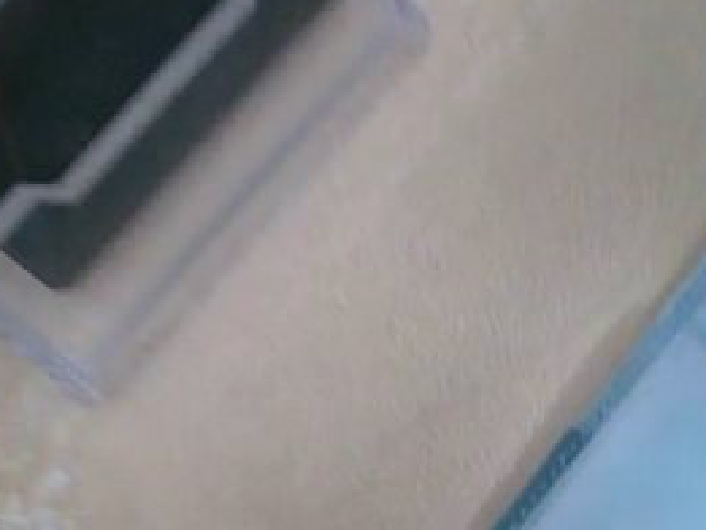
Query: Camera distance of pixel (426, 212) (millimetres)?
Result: It's roughly 213 mm from the lens.
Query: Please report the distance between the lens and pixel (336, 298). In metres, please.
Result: Roughly 0.211 m.
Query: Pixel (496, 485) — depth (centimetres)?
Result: I'd estimate 19.7 cm.
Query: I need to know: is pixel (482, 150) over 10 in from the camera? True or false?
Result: False.
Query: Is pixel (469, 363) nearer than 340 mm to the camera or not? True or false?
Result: True.
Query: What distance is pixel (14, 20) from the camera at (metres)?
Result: Around 0.180 m.
